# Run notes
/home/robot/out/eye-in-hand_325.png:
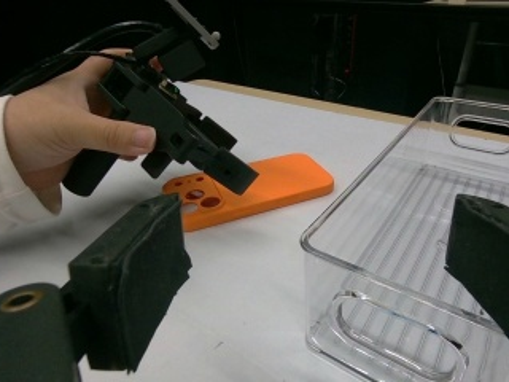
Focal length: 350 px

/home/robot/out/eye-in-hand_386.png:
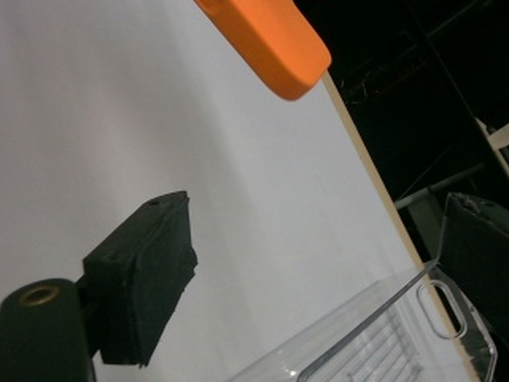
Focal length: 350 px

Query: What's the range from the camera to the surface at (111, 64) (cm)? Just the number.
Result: 25.0
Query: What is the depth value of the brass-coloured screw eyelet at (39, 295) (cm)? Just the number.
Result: 6.0
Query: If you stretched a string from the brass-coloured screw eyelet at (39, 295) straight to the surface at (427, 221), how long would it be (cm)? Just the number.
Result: 180.2
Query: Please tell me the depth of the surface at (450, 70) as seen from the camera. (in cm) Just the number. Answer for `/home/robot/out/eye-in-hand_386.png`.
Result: 163.5
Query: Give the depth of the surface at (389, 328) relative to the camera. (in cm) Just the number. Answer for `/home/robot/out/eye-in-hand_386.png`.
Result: 32.7
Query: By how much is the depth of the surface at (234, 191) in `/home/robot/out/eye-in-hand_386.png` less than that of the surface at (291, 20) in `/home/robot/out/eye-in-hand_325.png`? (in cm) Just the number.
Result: 127.5
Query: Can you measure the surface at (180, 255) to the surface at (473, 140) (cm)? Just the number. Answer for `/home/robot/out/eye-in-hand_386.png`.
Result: 116.0
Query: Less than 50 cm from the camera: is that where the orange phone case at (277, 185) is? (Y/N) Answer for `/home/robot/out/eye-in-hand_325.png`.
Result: Y.
